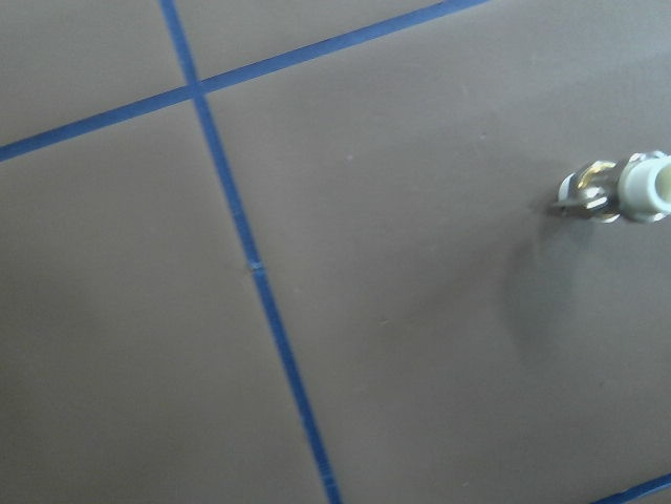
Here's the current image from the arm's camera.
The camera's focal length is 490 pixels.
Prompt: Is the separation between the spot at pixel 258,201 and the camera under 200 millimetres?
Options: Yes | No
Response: No

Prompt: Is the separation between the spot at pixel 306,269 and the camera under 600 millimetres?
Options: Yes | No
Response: Yes

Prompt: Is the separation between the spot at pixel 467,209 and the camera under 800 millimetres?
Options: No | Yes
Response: Yes

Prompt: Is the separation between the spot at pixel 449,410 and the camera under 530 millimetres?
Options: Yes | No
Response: Yes

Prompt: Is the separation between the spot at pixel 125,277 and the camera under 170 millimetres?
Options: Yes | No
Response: No

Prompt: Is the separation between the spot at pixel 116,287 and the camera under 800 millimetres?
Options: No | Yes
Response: Yes

